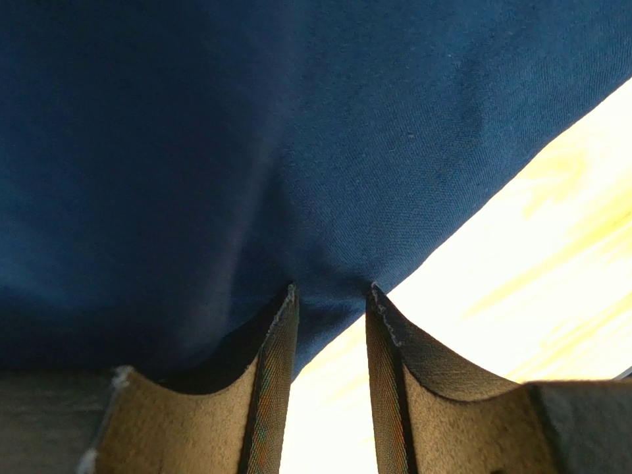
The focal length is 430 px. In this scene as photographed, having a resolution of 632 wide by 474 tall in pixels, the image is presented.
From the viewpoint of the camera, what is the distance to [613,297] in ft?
0.736

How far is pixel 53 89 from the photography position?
0.102m

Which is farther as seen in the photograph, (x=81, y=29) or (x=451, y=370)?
(x=81, y=29)

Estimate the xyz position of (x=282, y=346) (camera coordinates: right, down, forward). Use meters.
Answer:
(-0.008, 0.025, 0.099)

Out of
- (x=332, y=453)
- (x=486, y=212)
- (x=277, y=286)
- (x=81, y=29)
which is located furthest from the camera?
(x=332, y=453)

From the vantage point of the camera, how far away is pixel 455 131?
0.145 m

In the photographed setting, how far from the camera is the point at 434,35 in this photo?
12.8 centimetres

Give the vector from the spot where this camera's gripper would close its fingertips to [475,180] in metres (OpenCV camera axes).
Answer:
(0.055, -0.041, 0.008)

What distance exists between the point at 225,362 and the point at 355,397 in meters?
0.120

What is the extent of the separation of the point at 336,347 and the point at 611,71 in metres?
0.150

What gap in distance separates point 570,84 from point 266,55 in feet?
0.377

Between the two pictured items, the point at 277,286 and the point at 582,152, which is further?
the point at 582,152

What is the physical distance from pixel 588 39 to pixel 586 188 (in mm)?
65

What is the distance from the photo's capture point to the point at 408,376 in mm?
76

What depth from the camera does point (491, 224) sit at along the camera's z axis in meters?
0.173

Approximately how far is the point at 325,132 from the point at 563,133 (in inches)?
4.05

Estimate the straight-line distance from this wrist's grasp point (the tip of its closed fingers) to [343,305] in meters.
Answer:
0.014

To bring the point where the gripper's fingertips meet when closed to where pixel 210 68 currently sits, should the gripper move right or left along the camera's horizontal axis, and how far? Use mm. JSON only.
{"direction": "left", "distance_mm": 32}

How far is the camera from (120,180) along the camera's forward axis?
0.116 metres

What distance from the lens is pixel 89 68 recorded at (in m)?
0.102

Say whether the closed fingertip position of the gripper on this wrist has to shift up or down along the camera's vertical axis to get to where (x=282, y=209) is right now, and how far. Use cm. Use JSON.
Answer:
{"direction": "up", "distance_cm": 2.9}

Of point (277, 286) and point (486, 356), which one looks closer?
point (277, 286)

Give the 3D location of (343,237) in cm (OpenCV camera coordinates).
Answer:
(1.0, 0.0, 14.7)

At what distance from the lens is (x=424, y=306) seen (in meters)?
0.179

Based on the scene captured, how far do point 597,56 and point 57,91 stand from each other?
17.4cm

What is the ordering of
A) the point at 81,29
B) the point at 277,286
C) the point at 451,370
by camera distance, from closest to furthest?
the point at 451,370
the point at 81,29
the point at 277,286

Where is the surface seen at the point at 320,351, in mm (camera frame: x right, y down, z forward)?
(2, 45, 168)
